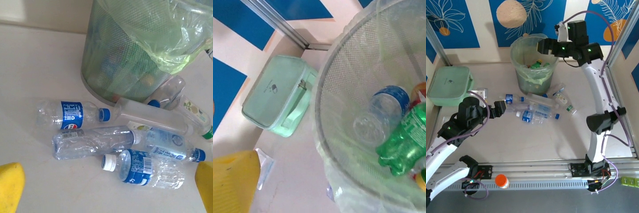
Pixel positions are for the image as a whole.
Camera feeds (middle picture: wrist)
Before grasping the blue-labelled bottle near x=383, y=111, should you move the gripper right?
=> Yes
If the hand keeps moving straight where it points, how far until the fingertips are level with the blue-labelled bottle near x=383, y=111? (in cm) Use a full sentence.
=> The along-axis distance from the fingertips to the blue-labelled bottle near x=383, y=111 works out to 20.9 centimetres.
